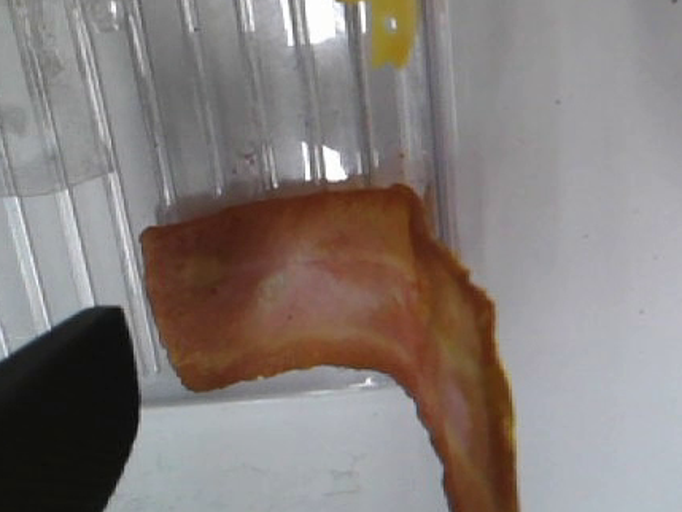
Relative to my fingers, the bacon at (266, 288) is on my left.
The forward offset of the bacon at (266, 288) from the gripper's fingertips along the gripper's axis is 1.9 inches.
